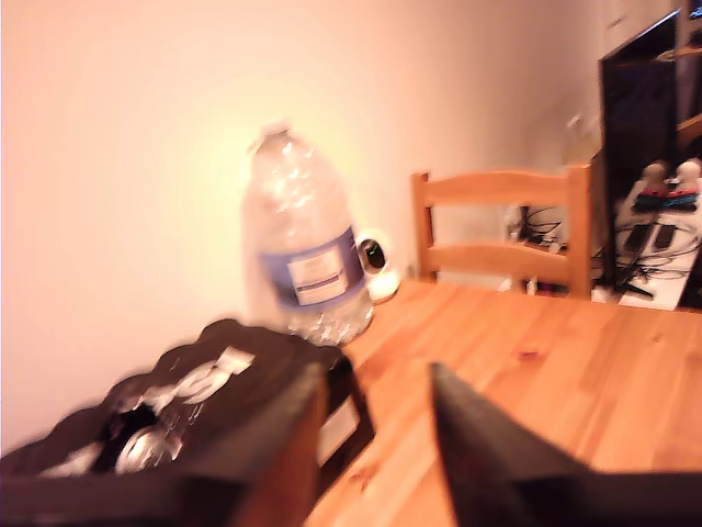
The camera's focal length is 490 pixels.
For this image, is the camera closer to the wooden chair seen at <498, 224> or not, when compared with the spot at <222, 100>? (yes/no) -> No
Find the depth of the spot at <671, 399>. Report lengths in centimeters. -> Around 53.0 cm.
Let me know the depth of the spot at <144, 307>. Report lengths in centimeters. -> Close to 66.1 cm.
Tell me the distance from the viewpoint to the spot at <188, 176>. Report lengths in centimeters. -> It's 68.4 cm away.
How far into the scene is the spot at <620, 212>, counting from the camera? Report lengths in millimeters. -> The camera is 1787 mm from the spot at <620, 212>.
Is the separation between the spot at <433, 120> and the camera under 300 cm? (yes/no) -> Yes
